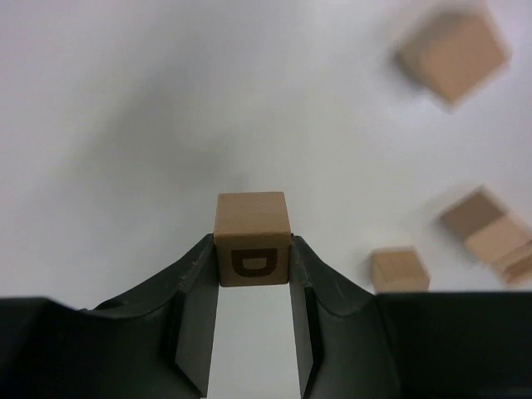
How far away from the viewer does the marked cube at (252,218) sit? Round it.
13 cm
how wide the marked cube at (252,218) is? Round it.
3 cm
